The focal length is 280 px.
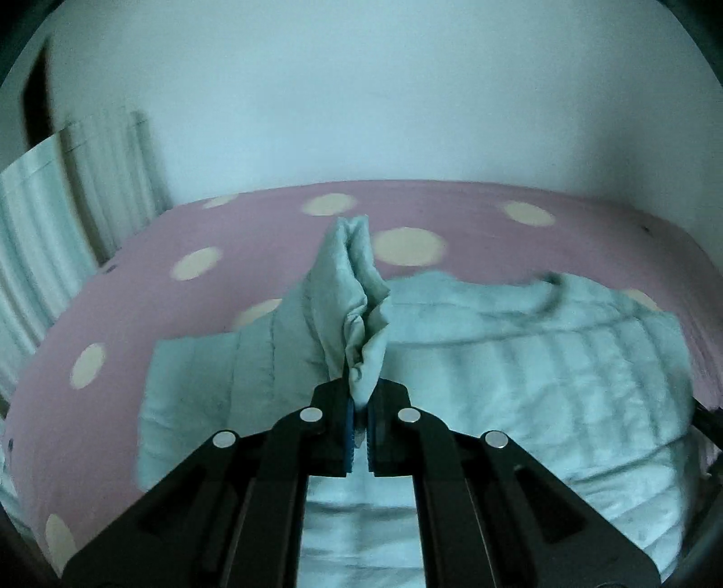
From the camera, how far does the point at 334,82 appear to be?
47.2 cm

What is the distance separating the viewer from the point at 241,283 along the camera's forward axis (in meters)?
0.392

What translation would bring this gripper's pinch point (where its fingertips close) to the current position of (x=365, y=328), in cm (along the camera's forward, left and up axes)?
(-0.9, -0.1, 1.8)

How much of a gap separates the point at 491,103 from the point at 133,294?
32.15 inches

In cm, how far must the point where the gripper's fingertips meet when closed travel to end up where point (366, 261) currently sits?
4.9

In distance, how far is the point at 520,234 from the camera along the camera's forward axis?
417mm

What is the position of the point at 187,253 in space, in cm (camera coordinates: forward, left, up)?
(48.4, 36.3, 7.6)

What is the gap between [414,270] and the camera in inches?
14.66

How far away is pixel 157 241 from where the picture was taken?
56.2 centimetres

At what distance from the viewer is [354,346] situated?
114mm

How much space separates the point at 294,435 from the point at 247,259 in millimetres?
417

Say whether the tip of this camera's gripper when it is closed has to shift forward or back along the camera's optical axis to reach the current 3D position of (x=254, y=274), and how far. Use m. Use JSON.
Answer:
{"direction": "forward", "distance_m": 0.274}

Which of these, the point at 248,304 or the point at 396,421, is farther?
the point at 248,304

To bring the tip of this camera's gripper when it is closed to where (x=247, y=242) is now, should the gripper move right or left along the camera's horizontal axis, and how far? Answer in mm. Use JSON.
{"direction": "left", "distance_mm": 217}

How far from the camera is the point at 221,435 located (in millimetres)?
65

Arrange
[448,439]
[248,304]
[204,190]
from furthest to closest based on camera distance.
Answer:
[204,190]
[248,304]
[448,439]

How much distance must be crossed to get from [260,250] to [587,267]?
552 millimetres

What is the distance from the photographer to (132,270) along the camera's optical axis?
0.471 m

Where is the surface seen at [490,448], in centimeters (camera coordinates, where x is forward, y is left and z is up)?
(6.2, -3.5, -4.3)

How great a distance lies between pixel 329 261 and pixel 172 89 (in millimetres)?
847

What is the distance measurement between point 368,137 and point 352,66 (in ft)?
0.568

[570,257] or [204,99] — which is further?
[204,99]

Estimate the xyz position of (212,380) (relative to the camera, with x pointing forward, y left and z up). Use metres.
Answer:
(0.232, 0.148, -0.088)

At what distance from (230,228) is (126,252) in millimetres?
376

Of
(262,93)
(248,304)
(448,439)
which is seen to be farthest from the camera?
(262,93)

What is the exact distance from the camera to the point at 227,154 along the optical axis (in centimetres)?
62.4
